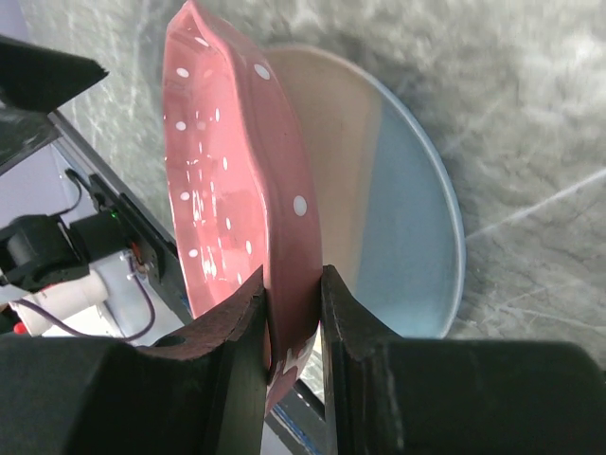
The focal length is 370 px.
<question>Report the point-to-point distance between the spot at [192, 223] and the spot at [462, 399].
(A) 2.6 inches (B) 4.1 inches (C) 6.3 inches (D) 9.8 inches</question>
<answer>(D)</answer>
<question>Checking: how far is the pink plate near [208, 171] from the cream-and-blue plate near [397, 218]?
(A) 10.0 inches (B) 6.8 inches (C) 14.6 inches (D) 4.7 inches</question>
<answer>(D)</answer>
<question>What distance separates the cream-and-blue plate near [397, 218] from the camera?
(A) 3.9 inches (B) 7.9 inches</question>
<answer>(B)</answer>
